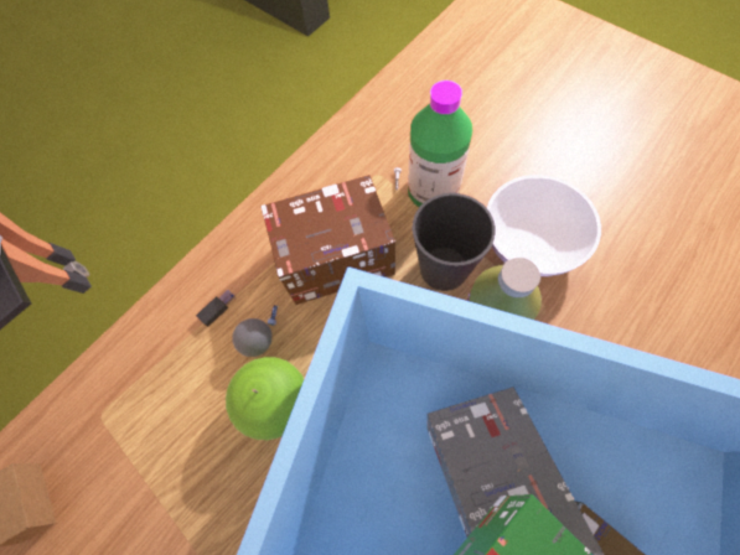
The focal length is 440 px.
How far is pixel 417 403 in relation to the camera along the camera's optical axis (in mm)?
471

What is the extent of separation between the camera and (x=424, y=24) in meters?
1.829

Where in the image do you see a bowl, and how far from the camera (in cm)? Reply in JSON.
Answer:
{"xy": [544, 223], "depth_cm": 54.6}

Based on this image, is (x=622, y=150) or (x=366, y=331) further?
(x=622, y=150)

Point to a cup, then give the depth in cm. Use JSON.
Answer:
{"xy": [451, 238], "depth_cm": 52.2}

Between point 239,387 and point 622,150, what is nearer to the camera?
point 239,387

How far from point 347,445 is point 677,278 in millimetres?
424

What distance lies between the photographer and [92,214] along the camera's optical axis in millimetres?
1546

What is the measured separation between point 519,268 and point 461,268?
3.62 inches

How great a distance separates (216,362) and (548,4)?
727 millimetres

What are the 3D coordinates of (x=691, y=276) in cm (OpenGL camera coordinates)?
(37.5, 0.0, -51.4)

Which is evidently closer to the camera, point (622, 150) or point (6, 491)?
point (6, 491)

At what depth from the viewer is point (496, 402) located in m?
0.428

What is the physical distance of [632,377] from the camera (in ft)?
1.087

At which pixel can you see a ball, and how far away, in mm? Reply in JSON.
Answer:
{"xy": [252, 337], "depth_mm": 471}

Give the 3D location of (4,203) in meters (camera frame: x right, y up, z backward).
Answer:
(-1.289, 0.259, -1.585)

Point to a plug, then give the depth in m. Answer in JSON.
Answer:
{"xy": [215, 309], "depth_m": 0.516}

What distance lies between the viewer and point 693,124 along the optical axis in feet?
1.966

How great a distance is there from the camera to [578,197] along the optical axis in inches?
20.18

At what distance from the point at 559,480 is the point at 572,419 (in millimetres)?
96

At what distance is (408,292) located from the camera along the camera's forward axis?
343 millimetres
